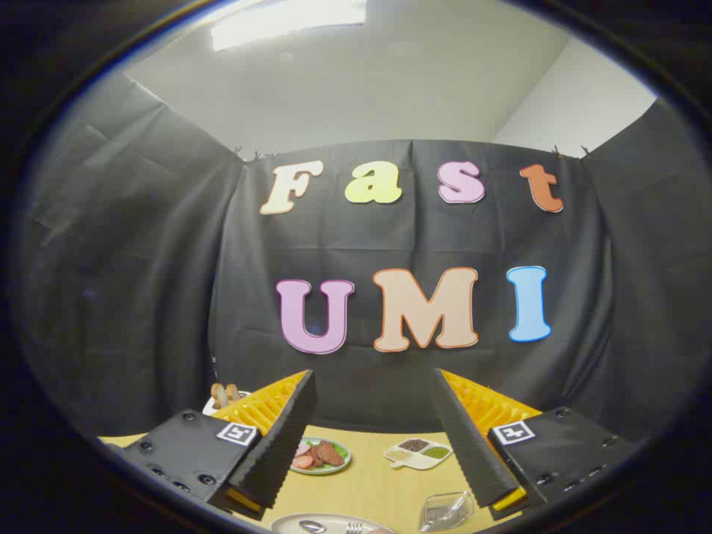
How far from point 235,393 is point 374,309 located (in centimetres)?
50.7

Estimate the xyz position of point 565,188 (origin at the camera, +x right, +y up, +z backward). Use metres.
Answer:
(0.839, 0.387, -0.664)

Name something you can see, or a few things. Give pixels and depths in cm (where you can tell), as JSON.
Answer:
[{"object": "grey plate", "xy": [330, 521]}, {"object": "tan table", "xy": [376, 482]}, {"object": "clear holder", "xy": [446, 510]}, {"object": "white divided dish", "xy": [418, 453], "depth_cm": 44.2}]

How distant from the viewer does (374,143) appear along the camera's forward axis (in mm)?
910

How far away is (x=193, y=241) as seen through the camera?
0.852 meters

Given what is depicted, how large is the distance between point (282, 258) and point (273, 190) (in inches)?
14.58

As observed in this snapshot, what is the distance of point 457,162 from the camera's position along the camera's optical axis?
0.817 m

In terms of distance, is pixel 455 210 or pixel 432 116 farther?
pixel 432 116

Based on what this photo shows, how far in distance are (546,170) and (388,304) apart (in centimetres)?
93.5

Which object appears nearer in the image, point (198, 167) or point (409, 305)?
point (409, 305)

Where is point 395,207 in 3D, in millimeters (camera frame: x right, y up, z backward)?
(135, 241, -820)

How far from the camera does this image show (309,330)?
77.4cm

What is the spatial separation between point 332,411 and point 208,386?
22.67 inches

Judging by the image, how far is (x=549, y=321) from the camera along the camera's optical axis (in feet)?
1.948

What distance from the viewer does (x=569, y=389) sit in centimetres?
49.4

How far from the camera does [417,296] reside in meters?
0.725

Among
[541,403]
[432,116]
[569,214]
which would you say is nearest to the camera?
[541,403]

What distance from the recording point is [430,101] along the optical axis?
1.579 m
